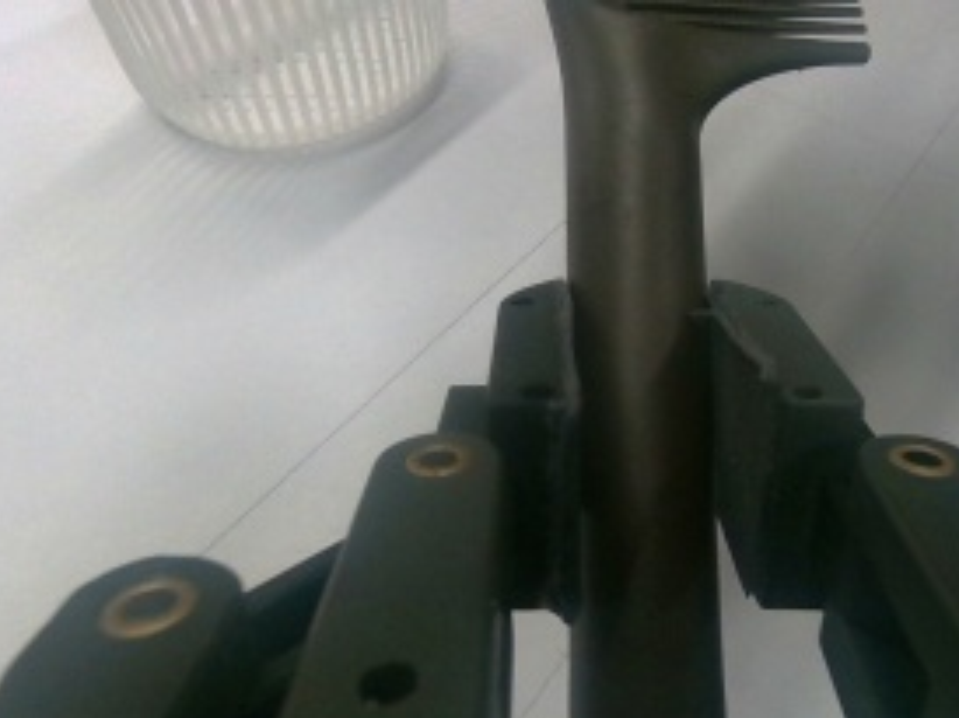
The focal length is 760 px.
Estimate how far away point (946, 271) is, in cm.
27.7
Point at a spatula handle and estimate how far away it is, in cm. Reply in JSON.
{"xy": [645, 211], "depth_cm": 9.5}
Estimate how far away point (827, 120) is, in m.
0.32
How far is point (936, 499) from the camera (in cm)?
7.3
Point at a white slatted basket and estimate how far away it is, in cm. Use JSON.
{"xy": [274, 71], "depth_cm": 25.7}
